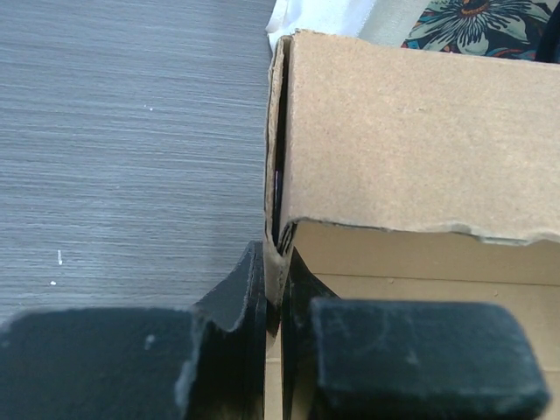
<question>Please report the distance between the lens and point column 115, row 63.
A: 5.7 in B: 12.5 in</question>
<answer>B</answer>
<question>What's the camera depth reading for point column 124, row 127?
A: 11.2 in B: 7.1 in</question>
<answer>A</answer>
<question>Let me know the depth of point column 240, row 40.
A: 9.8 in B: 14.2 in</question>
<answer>B</answer>
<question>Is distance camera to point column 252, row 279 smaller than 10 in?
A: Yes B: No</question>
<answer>A</answer>
